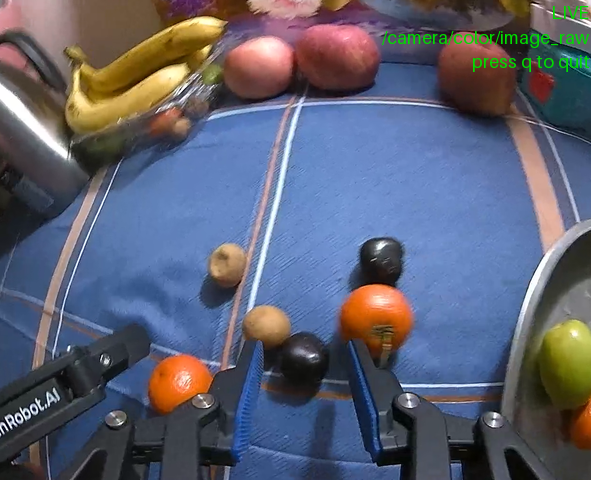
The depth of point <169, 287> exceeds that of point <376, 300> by 6.4 cm.
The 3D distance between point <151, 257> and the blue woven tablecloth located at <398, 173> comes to 19.6 cm.
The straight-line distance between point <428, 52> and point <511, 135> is 13.5 cm.
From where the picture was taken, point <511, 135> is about 19.2 cm away.
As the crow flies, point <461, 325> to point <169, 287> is 19.3 cm.
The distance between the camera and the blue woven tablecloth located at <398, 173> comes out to 19.5 cm.
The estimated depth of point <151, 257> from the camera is 21.0 cm.
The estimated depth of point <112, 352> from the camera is 10.5 cm.
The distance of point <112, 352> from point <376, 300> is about 12.5 cm.
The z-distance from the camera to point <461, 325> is 14.0 cm.
